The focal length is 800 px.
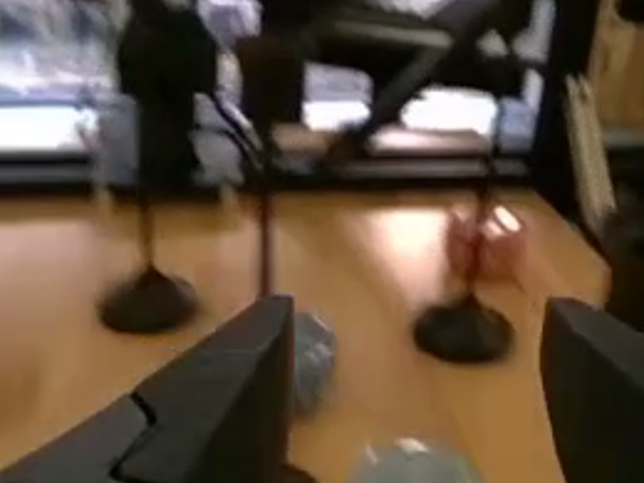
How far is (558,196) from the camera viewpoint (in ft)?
2.54

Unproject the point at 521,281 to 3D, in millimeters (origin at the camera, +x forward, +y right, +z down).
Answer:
(626, 156, 30)

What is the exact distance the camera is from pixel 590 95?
2.436ft

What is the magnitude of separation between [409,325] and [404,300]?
0.101 ft

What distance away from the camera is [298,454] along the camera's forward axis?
1.454 ft

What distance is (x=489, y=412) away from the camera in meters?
0.48

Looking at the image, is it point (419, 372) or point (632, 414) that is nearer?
point (632, 414)

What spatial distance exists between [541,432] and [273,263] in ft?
0.81

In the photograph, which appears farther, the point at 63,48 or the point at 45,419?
the point at 63,48

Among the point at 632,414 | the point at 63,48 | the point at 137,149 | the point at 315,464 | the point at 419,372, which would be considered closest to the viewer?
the point at 632,414

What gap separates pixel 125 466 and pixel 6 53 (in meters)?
3.80

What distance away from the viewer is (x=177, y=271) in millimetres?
613

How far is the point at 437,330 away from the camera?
54.2 centimetres

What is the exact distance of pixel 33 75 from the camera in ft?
11.73

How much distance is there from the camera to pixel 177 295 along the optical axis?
56.3cm

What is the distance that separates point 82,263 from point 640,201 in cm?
54.9

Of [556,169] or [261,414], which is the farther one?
[556,169]

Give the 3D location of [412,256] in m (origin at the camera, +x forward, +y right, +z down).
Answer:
(0.654, 0.074, 0.012)

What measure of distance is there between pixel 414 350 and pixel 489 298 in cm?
9.5

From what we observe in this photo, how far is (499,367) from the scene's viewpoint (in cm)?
52.3

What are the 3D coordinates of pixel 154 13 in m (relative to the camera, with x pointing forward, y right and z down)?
(0.636, -0.134, -0.183)

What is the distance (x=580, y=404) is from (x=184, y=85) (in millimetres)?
615

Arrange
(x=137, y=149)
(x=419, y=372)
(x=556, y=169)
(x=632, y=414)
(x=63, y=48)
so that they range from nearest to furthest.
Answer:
(x=632, y=414) < (x=419, y=372) < (x=137, y=149) < (x=556, y=169) < (x=63, y=48)
